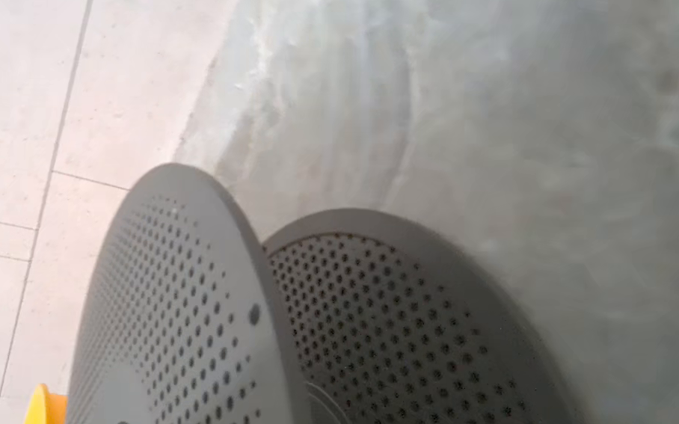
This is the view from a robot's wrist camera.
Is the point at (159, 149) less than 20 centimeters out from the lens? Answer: no
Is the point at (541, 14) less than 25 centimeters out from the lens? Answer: yes
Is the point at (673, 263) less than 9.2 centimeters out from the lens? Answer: no
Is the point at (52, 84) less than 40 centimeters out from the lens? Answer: yes
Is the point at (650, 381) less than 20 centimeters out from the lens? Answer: yes
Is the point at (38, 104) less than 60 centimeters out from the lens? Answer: yes
